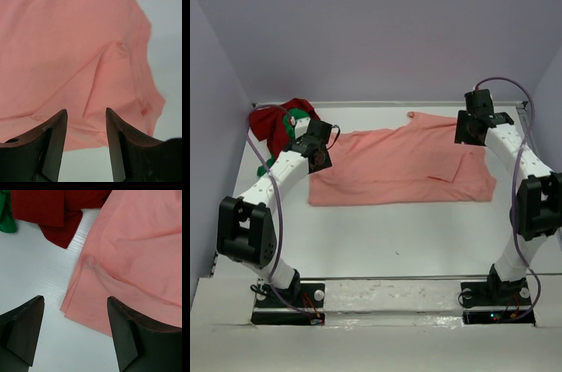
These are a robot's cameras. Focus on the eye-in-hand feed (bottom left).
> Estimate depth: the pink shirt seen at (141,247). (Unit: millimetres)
252 mm
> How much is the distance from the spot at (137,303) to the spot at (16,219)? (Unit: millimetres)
259 mm
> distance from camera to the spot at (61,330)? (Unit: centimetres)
28.5 cm
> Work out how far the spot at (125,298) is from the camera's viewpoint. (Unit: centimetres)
25.8 cm
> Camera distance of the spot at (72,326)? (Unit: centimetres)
28.2 cm
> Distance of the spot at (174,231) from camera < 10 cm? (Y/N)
N
